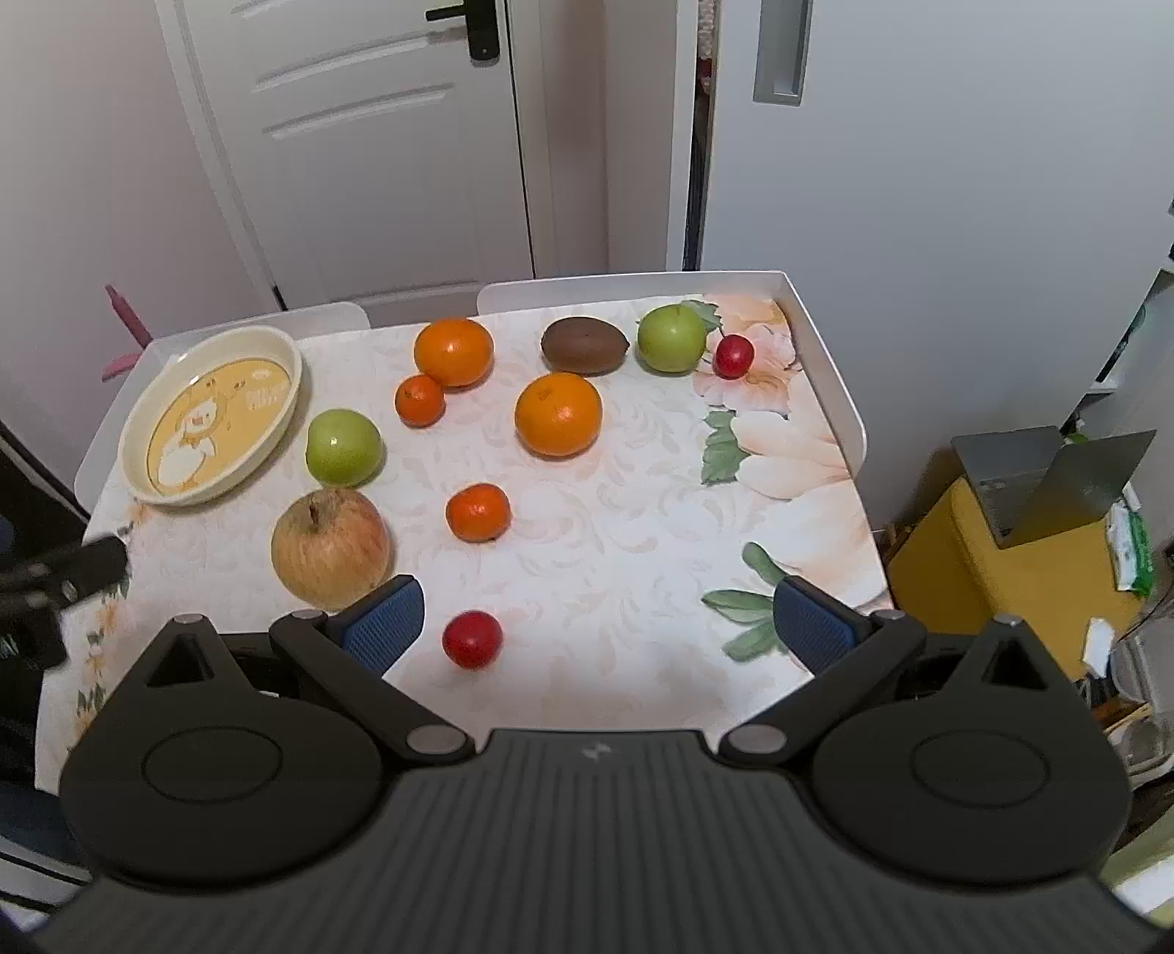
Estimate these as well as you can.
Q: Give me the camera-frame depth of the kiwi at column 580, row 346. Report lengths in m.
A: 0.405 meters
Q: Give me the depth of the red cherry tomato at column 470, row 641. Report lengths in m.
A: 0.274 meters
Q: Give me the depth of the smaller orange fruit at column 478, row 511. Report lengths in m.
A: 0.319 meters
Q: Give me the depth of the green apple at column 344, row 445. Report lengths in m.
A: 0.338 meters
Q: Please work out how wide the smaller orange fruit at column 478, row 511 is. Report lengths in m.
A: 0.040 meters
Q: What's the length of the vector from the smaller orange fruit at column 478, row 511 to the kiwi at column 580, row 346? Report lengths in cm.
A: 15.5 centimeters
